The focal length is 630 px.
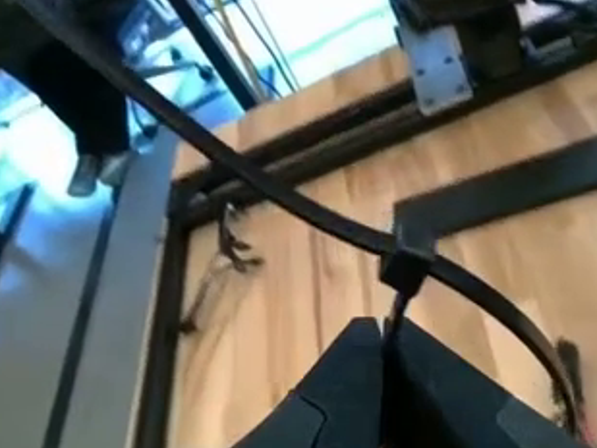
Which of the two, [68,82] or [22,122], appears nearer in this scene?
[68,82]

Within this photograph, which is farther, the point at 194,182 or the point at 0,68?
the point at 0,68

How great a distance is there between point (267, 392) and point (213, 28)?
186.9 cm

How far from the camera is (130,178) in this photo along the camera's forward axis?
2.680 m

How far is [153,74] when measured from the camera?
2.878 metres

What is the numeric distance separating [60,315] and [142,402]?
73.51 inches

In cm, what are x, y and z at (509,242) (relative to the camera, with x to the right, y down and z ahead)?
(16.3, 1.4, 47.5)

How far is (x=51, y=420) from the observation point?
1904 millimetres

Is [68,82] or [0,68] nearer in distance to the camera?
[0,68]

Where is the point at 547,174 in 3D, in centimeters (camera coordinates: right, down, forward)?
(19.9, -3.9, 49.1)

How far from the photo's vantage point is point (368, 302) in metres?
0.506

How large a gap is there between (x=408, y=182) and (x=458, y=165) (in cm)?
4.8

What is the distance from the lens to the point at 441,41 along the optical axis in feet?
1.970

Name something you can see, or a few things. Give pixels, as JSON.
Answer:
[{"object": "black zip tie", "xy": [263, 182]}]

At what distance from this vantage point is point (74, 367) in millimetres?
2010

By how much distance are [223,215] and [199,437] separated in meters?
0.235

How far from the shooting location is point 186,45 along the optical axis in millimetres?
3075

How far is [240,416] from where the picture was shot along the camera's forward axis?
19.41 inches
